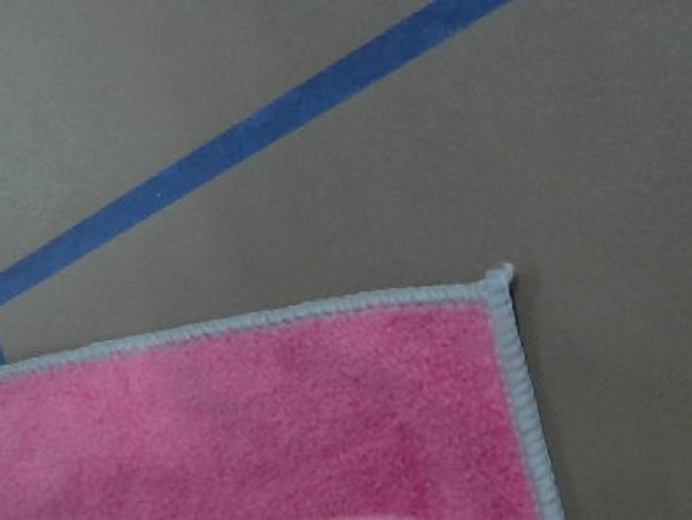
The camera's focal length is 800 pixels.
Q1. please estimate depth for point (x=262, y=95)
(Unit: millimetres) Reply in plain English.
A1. From the viewpoint of this photo, point (x=262, y=95) is 219 millimetres away.

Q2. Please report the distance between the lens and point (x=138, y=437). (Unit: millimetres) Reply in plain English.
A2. Seen from the camera, point (x=138, y=437) lies at a depth of 240 millimetres.

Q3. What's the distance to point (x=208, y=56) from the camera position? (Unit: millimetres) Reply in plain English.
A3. The distance from the camera to point (x=208, y=56) is 227 millimetres.

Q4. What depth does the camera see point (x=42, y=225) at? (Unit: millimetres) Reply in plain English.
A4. In this image, the depth of point (x=42, y=225) is roughly 259 millimetres.

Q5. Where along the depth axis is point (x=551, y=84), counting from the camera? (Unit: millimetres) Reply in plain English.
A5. As far as I can tell, point (x=551, y=84) is 184 millimetres from the camera.

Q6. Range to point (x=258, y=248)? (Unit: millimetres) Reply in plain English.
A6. From the viewpoint of this photo, point (x=258, y=248) is 223 millimetres away.

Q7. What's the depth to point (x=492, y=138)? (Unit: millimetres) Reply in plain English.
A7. Along the camera's viewing axis, point (x=492, y=138) is 191 millimetres out.

